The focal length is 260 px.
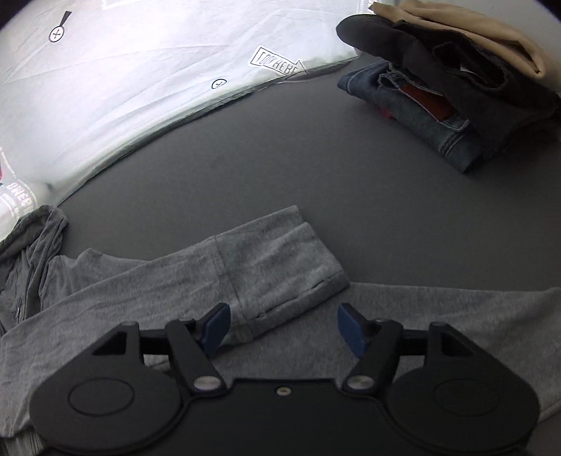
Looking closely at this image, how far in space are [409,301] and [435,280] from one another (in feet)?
0.098

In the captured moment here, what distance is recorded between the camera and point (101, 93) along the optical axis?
28.4 centimetres

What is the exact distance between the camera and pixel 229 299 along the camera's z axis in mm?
189

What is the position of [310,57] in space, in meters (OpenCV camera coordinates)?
(0.051, -0.380, 0.435)

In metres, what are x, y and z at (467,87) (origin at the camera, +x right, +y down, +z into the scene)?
(0.171, -0.146, 0.168)

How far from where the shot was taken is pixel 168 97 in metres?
0.366

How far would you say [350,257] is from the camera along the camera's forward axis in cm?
19.6

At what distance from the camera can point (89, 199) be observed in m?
0.331

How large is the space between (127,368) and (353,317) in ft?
0.307

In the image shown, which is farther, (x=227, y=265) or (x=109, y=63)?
(x=109, y=63)

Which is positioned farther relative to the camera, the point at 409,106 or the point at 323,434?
the point at 409,106

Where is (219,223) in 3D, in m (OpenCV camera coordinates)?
(-0.062, -0.018, 0.241)

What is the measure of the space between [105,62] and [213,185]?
28.3 centimetres

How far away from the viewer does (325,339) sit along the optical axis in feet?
0.526

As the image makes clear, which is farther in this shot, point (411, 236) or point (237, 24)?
point (237, 24)

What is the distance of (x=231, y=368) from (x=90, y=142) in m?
0.436

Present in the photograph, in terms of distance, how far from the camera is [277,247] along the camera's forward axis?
21.3 cm

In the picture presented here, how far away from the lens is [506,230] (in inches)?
7.09

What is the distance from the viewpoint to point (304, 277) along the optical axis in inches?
7.47

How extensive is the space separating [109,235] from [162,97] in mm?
256

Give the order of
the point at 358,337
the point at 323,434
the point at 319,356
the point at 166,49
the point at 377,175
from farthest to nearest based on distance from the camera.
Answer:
1. the point at 166,49
2. the point at 377,175
3. the point at 319,356
4. the point at 358,337
5. the point at 323,434

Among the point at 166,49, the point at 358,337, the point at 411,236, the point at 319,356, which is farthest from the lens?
the point at 166,49

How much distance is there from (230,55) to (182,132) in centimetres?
16.0
